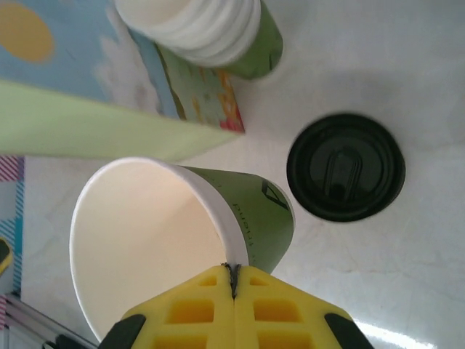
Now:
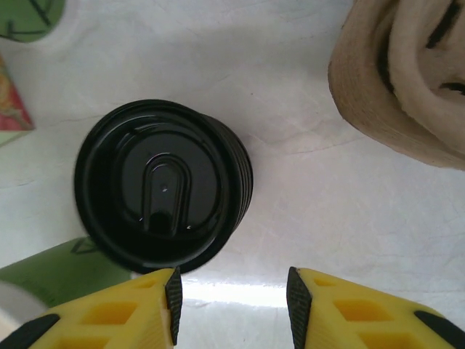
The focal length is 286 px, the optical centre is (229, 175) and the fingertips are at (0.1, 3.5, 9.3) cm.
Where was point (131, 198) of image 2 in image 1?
[316, 174]
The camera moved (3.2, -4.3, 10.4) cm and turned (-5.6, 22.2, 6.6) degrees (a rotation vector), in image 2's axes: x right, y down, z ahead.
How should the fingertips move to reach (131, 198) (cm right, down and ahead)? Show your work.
Match in image 1: (316, 174)
Lens distortion: small
Corrected for the turn = (316, 174) rotated by (5.6, -22.2, -6.6) degrees = (201, 143)
Parallax in x = 201 - 131 = 70 px
Pixels from centre = 201 - 229 = -28 px
Depth = (focal length * move right - pixels from centre * move ahead) / parallax = (286 * 3.2 - (-28) * 10.4) / 70 = (915.2 - (-291.2)) / 70 = 1206.4 / 70 = 17.2 cm
Right of the camera = (x - centre x) * depth / focal length = (131 - 229) * 17.2 / 286 = -5.9 cm
Down from the camera = (y - centre y) * depth / focal length = (198 - 175) * 17.2 / 286 = 1.4 cm
From the fingertips = (right, down, depth) - fingertips = (-5.9, 1.4, 17.2) - (0.1, 3.5, 9.3) = (-6.0, -2.1, 7.9) cm
Between the fingers? no
